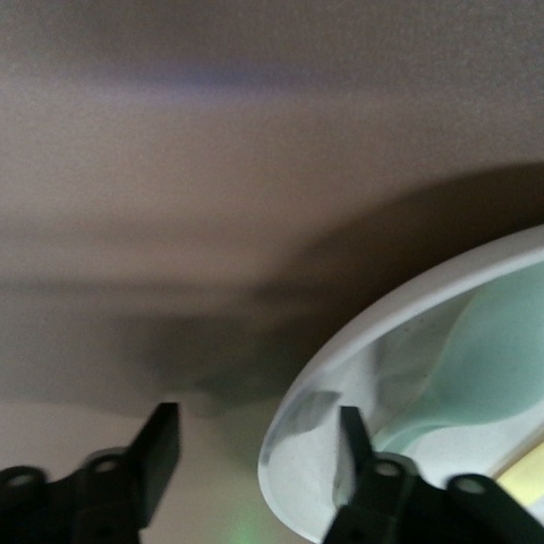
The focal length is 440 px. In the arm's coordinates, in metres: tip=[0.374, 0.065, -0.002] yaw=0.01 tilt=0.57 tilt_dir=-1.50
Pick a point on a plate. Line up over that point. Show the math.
Plate: pixel (311, 465)
Going straight down, the gripper lands at: (258, 442)
Offset right in the image ≈ 0.020 m
Offset up in the image ≈ -0.013 m
Image right, in the arm's axes = (cos(yaw), sin(yaw)) = (cos(0.01), sin(0.01)) = (1.000, 0.010)
Image up, in the arm's axes = (-sin(yaw), cos(yaw)) = (-0.010, 1.000)
Move = offset right × image right + offset up × image up = 0.020 × (1.000, 0.010) + (-0.013) × (-0.010, 1.000) = (0.020, -0.013) m
New position = tip + move = (0.374, 0.065) + (0.020, -0.013) = (0.394, 0.052) m
Distance to move = √(0.020² + (-0.013)²) = 0.024 m
Lined up before moving (within 0.02 m)? 0.024 ≥ 0.02, so no
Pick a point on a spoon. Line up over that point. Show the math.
Spoon: pixel (520, 339)
Going straight down, the gripper lands at: (258, 442)
Offset right in the image ≈ 0.071 m
Offset up in the image ≈ 0.068 m
Image right, in the arm's axes = (cos(yaw), sin(yaw)) = (cos(0.01), sin(0.01)) = (1.000, 0.010)
Image up, in the arm's axes = (-sin(yaw), cos(yaw)) = (-0.010, 1.000)
Move = offset right × image right + offset up × image up = 0.071 × (1.000, 0.010) + 0.068 × (-0.010, 1.000) = (0.070, 0.069) m
New position = tip + move = (0.374, 0.065) + (0.070, 0.069) = (0.444, 0.134) m
Distance to move = √(0.070² + 0.069²) = 0.098 m
Lined up before moving (within 0.02 m)? 0.098 ≥ 0.02, so no
